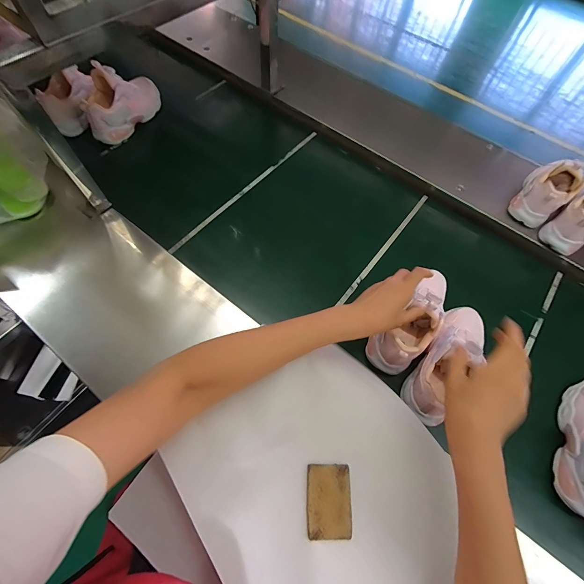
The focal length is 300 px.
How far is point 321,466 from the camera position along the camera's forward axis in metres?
0.36

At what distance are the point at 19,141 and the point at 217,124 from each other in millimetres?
541

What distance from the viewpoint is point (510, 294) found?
62.2 cm

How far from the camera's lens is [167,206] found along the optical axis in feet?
3.45

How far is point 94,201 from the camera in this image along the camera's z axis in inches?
22.83

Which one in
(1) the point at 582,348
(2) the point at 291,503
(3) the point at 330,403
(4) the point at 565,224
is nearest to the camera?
(2) the point at 291,503

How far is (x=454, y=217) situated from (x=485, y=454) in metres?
0.55

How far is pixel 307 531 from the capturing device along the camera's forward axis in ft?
1.10

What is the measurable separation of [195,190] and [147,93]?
377 mm

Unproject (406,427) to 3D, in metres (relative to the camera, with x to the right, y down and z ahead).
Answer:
(0.153, 0.181, 0.401)

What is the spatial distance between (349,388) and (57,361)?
82.4 centimetres

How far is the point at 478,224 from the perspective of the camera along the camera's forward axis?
696mm

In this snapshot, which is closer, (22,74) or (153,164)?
(22,74)

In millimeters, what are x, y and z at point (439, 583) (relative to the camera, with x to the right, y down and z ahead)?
(159, 315, 325)

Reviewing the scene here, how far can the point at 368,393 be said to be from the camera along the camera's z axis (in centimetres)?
41.1

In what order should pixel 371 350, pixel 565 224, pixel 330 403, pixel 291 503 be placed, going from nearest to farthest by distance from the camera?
pixel 291 503 < pixel 330 403 < pixel 371 350 < pixel 565 224

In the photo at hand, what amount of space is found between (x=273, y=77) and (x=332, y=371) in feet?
2.44

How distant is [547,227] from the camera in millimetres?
620

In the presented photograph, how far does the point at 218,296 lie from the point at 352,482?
3.005 ft

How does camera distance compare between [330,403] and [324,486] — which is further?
[330,403]

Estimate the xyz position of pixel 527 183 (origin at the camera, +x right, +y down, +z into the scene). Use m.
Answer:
(0.499, -0.230, 0.637)

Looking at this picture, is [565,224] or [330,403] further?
[565,224]

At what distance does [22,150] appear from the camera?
58.7cm
